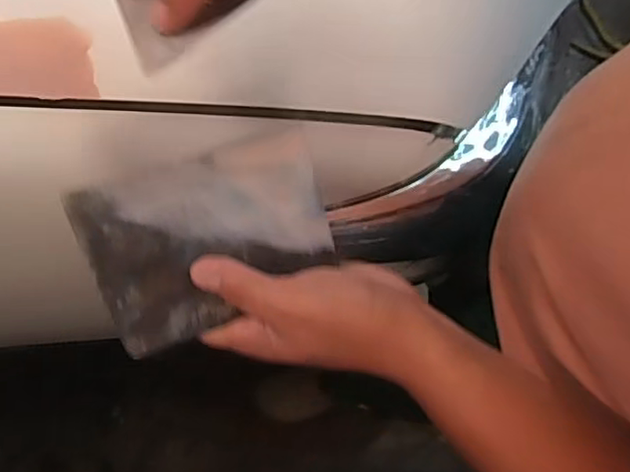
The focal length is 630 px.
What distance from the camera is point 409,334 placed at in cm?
33.9

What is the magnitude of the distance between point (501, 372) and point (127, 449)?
1.32m

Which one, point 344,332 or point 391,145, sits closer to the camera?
point 344,332

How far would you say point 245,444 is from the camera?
5.121 feet

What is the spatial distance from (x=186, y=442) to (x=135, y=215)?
132.0cm

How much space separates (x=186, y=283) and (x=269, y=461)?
132.7cm

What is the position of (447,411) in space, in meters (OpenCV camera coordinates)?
(0.067, 0.094, 0.353)

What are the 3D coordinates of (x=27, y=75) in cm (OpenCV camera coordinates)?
(-19.2, -10.7, 39.3)

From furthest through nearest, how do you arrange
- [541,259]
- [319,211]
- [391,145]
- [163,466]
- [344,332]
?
[163,466], [391,145], [541,259], [319,211], [344,332]

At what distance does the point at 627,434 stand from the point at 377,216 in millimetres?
287

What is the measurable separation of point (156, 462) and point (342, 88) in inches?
48.48

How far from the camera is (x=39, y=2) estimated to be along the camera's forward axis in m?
0.39

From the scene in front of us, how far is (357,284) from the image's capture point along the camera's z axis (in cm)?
34.4

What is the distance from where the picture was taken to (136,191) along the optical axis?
13.42 inches

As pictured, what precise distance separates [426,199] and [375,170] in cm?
7.1

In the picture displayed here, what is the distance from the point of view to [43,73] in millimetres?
398

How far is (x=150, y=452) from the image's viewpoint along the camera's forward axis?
148.9cm

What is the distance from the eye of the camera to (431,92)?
57.7 cm

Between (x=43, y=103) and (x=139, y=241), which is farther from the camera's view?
(x=43, y=103)

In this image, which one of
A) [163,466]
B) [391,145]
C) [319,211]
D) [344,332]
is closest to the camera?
[344,332]

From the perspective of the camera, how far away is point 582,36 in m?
1.68

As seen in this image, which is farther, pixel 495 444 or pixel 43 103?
pixel 43 103

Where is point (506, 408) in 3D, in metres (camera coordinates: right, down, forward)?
(0.096, 0.091, 0.352)
